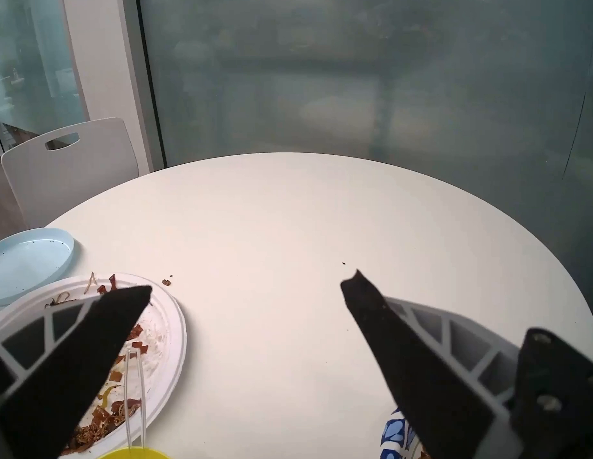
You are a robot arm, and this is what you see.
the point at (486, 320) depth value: 0.383 meters
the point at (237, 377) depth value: 0.312 meters
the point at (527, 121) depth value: 0.657 meters
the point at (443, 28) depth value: 0.651 meters
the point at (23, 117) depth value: 2.140 meters
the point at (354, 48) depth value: 0.768 meters
